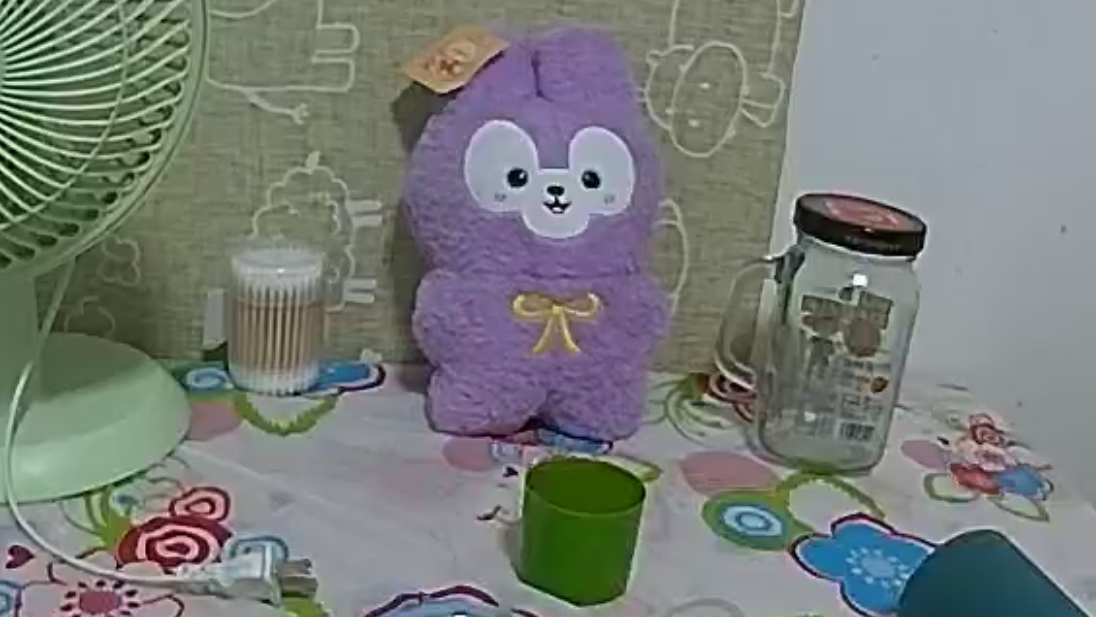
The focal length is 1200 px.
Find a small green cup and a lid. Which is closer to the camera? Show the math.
Small green cup: pixel (580, 528), depth ≈ 49.5 cm
Lid: pixel (860, 226), depth ≈ 57.8 cm
Comparison: 49.5 < 57.8
Closer to the camera: small green cup
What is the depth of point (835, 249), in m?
0.590
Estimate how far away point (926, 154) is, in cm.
71.4
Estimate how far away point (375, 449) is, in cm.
62.6
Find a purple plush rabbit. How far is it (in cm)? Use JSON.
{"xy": [536, 235], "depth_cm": 60.9}
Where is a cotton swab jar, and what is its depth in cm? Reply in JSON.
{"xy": [278, 315], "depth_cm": 66.0}
